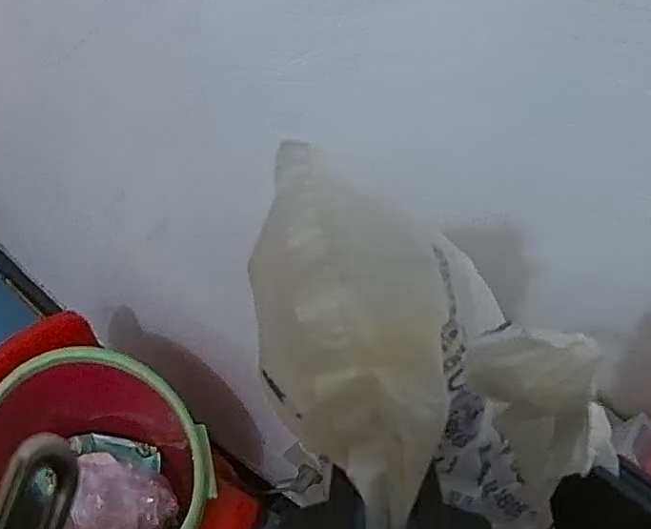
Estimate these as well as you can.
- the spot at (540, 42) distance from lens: 0.258m
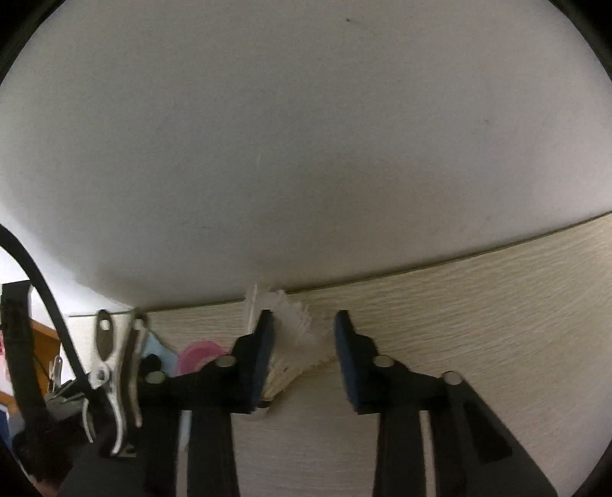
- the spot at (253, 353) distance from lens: 0.085m
